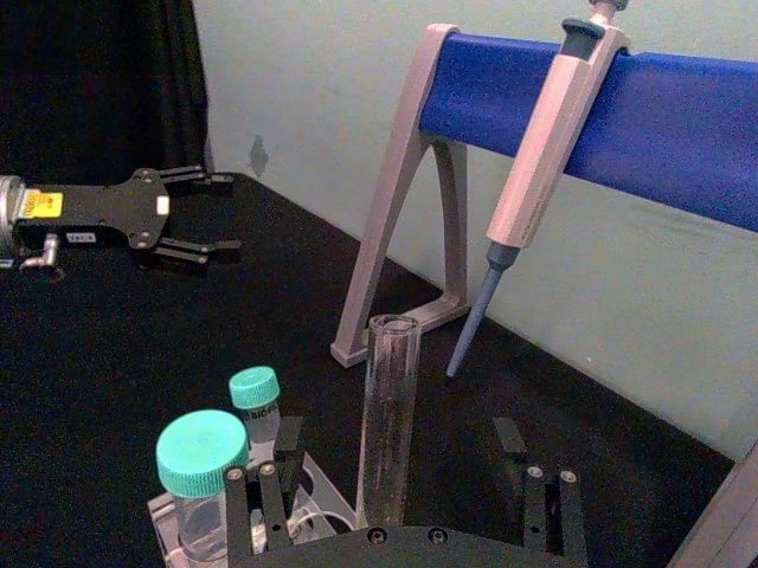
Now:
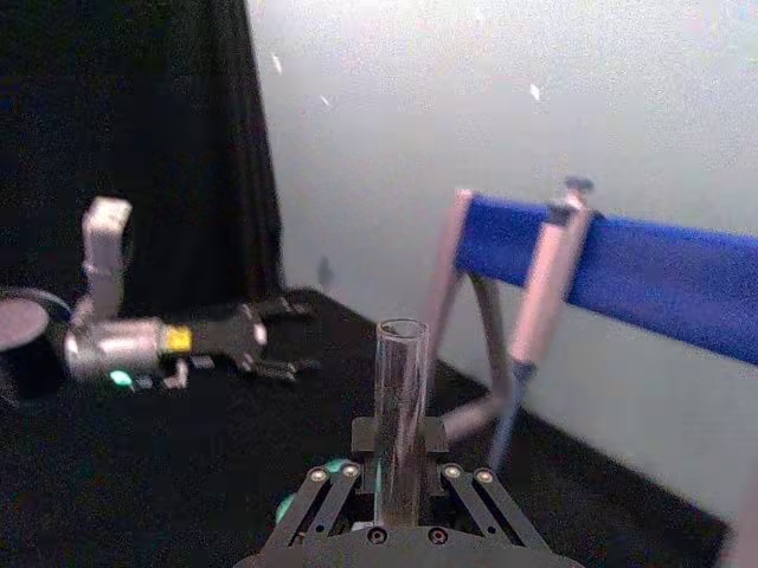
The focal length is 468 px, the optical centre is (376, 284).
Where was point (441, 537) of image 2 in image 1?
on the gripper
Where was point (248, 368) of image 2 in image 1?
[142, 246]
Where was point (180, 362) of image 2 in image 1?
[50, 238]
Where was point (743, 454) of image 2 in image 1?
[721, 364]
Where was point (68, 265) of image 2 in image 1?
out of view
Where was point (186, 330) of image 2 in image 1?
[56, 194]
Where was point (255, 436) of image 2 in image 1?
[164, 336]
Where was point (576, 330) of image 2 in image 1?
[550, 223]
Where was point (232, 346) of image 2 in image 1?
[122, 217]
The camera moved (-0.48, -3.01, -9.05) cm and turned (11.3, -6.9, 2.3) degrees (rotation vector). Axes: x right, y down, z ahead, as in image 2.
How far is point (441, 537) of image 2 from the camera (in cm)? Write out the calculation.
Same point in image 1: it moves with the camera, so can't triangulate
Depth by eye ≈ 9.9 cm
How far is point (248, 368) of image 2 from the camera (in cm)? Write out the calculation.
Same point in image 1: (142, 246)
Lens distortion: small
With the camera's turn undone = (142, 246) rotated by (-11.3, 6.9, -2.3) degrees = (208, 346)
Parallax in x = 208 - 248 = -40 px
Pixels from centre = 208 - 376 = -168 px
Depth = (focal length · move right - pixels from centre · move ahead) / parallax = (468 · (-0.48) - (-168) · (-9.05)) / (-40) = (-224.64 - 1520.4) / (-40) = -1745.04 / (-40) = 43.6 cm
